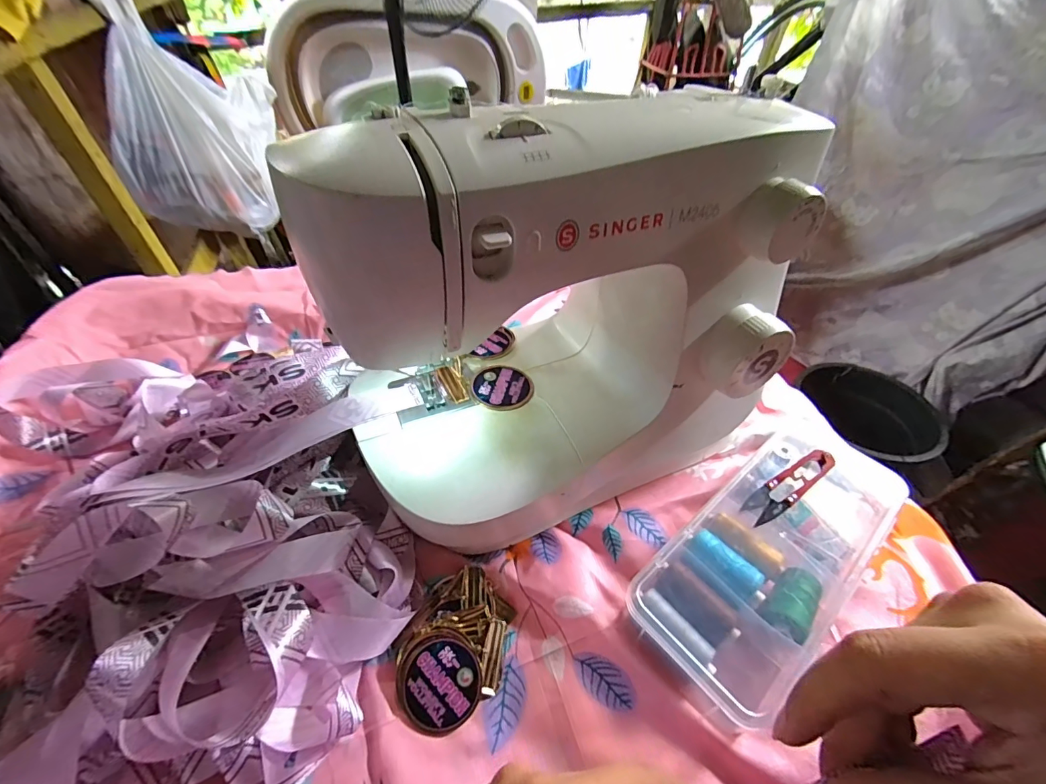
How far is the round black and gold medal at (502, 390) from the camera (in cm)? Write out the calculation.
Edges: (471, 387), (533, 387)
True size: about 5.1 cm
Apparent size = 533 - 471 = 62 px
Focal length: about 440 px
Depth = focal length * true size / apparent size = 440 * 5.1 / 62 = 36.2 cm
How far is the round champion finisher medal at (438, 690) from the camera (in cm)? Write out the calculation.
Edges: (439, 631), (439, 736)
True size: about 6.7 cm
Apparent size = 736 - 631 = 105 px
Depth = focal length * true size / apparent size = 440 * 6.7 / 105 = 28.1 cm
